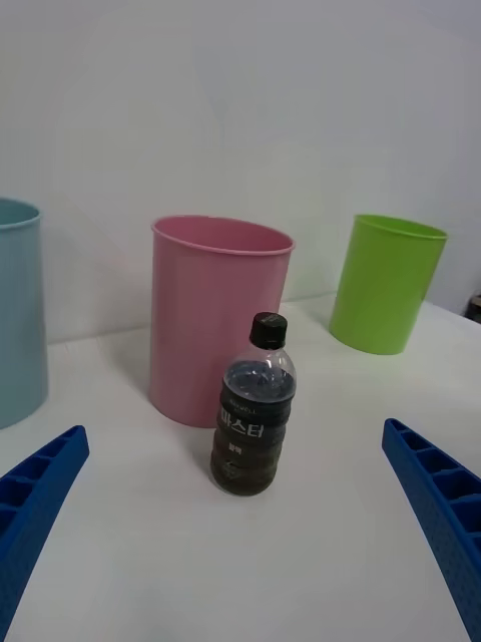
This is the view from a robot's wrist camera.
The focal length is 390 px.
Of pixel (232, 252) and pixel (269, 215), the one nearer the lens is pixel (232, 252).
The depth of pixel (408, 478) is 12.6 cm.
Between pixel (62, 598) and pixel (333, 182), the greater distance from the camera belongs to pixel (333, 182).
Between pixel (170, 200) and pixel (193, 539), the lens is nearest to pixel (193, 539).
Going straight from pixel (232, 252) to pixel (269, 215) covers 38.2 cm.
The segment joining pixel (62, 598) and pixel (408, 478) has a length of 28.7 cm.
